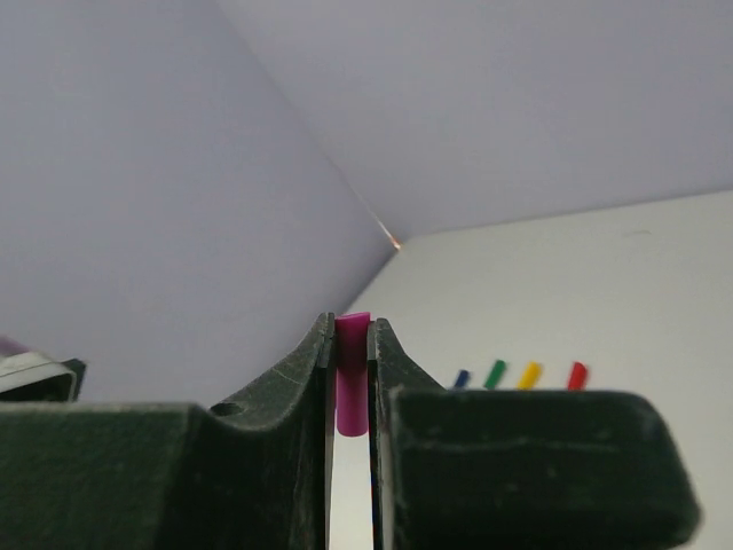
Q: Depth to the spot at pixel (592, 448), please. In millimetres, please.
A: 31
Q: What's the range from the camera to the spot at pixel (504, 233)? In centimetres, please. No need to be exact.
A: 77
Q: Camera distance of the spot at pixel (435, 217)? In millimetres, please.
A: 896
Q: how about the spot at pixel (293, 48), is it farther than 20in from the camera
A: Yes
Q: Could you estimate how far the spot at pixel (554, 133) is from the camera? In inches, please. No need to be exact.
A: 24
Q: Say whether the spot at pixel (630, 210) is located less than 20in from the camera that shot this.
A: No
